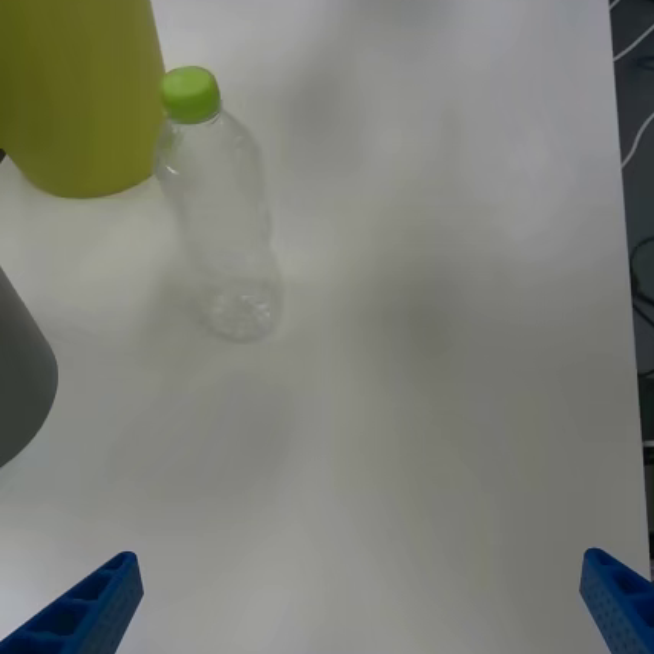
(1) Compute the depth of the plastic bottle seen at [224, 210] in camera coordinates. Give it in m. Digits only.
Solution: 0.367
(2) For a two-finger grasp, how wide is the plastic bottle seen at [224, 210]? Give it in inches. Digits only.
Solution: 2.4
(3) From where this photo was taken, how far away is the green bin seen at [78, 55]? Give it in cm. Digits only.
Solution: 45.0
